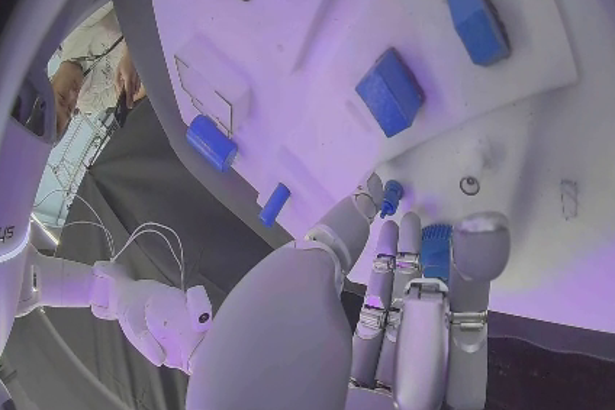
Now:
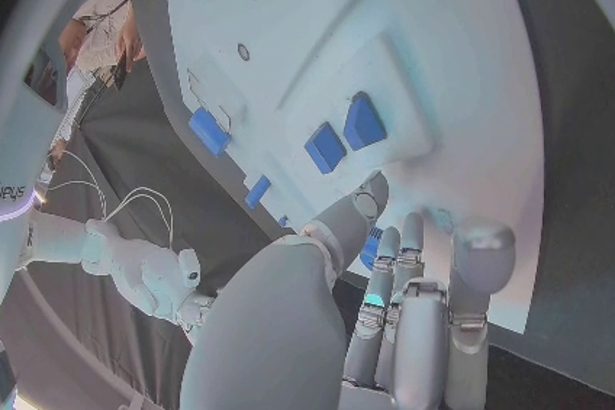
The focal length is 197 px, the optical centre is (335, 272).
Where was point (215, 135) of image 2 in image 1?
[217, 146]
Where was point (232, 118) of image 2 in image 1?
[234, 104]
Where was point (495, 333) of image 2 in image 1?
[579, 338]
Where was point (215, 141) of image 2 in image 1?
[218, 153]
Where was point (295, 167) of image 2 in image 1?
[323, 160]
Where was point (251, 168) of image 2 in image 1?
[264, 179]
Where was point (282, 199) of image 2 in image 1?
[307, 212]
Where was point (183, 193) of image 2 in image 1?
[197, 227]
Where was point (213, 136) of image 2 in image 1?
[216, 148]
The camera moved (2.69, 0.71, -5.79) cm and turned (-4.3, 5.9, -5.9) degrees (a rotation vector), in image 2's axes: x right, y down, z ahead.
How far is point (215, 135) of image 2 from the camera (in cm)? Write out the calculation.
In image 1: (217, 146)
Lens distortion: too large to triangulate
Depth by eye ≈ 22.1 cm
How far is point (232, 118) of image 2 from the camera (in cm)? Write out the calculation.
In image 1: (234, 104)
Lens distortion: too large to triangulate
Depth by eye ≈ 15.9 cm
